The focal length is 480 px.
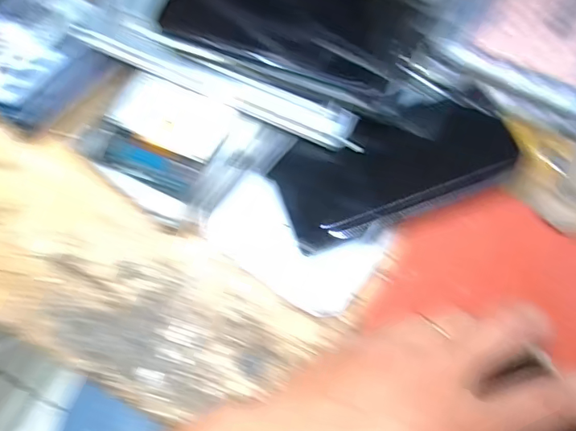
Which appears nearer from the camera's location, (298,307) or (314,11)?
(298,307)

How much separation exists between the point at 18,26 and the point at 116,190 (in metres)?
0.141

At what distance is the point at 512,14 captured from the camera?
0.310m

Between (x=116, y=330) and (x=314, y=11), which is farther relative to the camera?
(x=314, y=11)

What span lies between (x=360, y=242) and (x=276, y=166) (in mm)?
73

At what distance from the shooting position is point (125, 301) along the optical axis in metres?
0.294

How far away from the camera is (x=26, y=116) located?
1.066 feet

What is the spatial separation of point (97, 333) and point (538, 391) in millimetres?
236

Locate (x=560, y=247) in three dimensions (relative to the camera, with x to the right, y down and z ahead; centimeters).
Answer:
(17.1, 2.0, 30.3)

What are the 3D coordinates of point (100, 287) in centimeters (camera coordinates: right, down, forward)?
(-11.5, 4.4, 29.5)

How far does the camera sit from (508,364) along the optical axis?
218mm

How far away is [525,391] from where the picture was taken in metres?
0.212

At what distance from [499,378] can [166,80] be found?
10.23 inches

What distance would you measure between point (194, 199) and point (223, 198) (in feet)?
0.059

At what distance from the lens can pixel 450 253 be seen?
0.301m

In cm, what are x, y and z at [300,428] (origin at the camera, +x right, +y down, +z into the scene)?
(0.5, 9.0, 20.3)

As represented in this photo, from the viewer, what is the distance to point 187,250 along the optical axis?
0.973ft

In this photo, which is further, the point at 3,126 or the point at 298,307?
the point at 3,126

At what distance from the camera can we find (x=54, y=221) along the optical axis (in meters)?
0.310

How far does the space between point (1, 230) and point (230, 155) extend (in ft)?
0.502

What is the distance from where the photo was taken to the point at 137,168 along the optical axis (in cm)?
30.3
